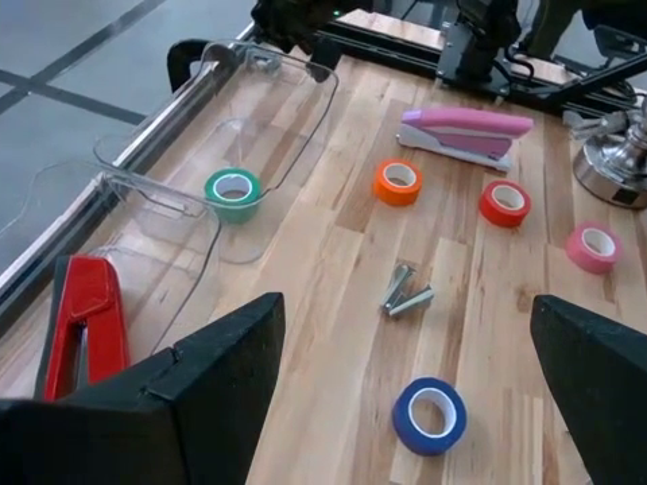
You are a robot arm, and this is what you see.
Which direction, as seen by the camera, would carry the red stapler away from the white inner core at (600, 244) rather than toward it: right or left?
left
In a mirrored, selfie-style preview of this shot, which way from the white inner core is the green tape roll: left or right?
right
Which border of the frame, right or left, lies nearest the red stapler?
left
